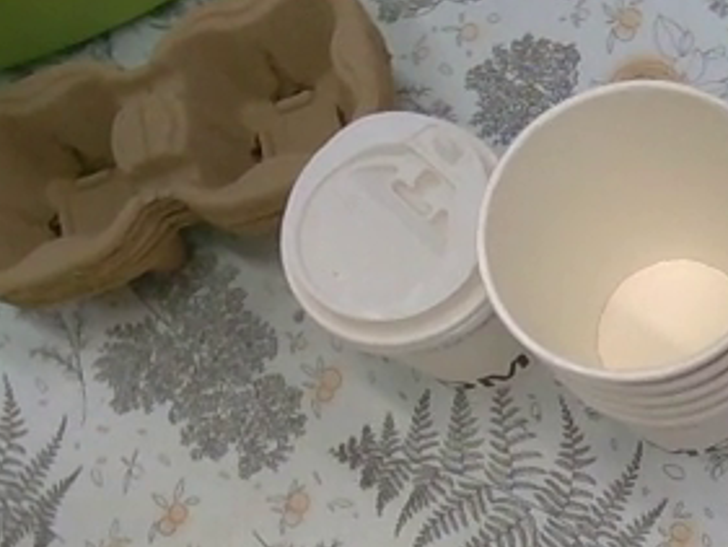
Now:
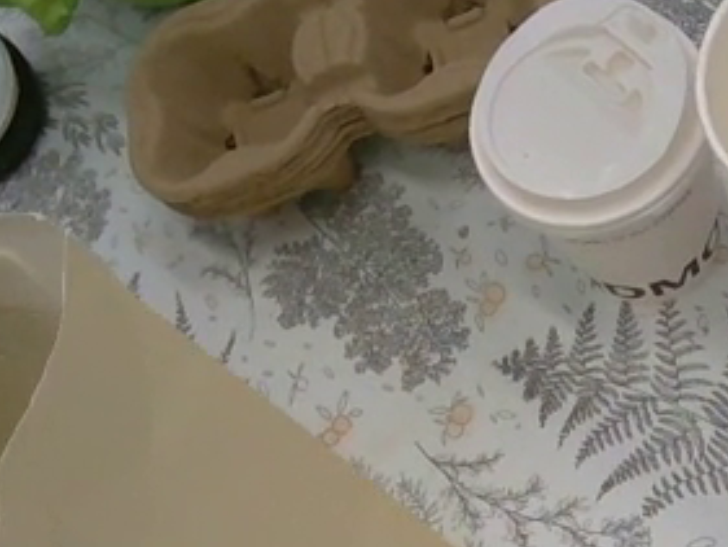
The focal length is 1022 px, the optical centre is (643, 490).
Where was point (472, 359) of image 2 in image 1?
[309, 446]
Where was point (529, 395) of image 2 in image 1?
[366, 483]
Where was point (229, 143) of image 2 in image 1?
[53, 225]
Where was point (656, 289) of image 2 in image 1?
[485, 382]
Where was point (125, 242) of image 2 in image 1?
out of view
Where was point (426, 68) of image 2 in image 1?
[254, 153]
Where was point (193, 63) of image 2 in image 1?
[10, 145]
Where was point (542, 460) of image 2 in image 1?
out of view
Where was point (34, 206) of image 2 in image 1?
out of view
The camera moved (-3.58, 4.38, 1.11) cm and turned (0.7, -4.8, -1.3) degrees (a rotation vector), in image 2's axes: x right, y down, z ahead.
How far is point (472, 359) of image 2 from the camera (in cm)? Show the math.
Same point in image 1: (309, 446)
Lens distortion: small
With the camera's turn undone = (309, 446) rotated by (-0.7, 4.8, 1.3) degrees = (402, 453)
Disparity in y = 453 - 359 = 94 px
Pixels from centre = 453 - 490 = -37 px
Depth = (focal length × move down - pixels from centre × move ahead) / disparity = (1022 × 4.38 - (-37) × 1.11) / 94 = (4476.36 - (-41.07)) / 94 = 4517.43 / 94 = 48.1 cm
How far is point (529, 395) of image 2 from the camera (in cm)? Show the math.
Same point in image 1: (366, 483)
Lens distortion: small
With the camera's turn undone = (366, 483) rotated by (-0.7, 4.8, 1.3) degrees = (456, 490)
Disparity in y = 490 - 395 = 95 px
Pixels from centre = 490 - 490 = 0 px
Depth = (focal length × move down - pixels from centre × move ahead) / disparity = (1022 × 4.38 - 0 × 1.11) / 95 = (4476.36 - 0) / 95 = 4476.36 / 95 = 47.1 cm
